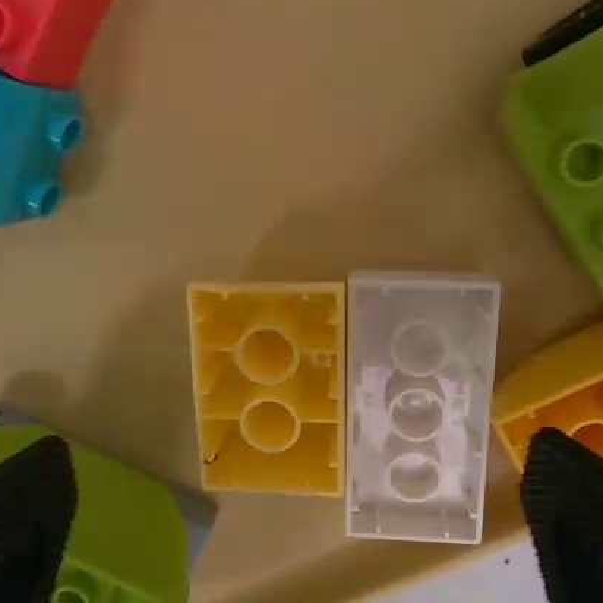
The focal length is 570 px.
Quick check: width of the yellow block?
=> approx. 3.2 centimetres
How far is the tray from me, looking through this camera?
=> approx. 12.9 centimetres
what is distance of the yellow block to the camera
=> approx. 12.7 centimetres
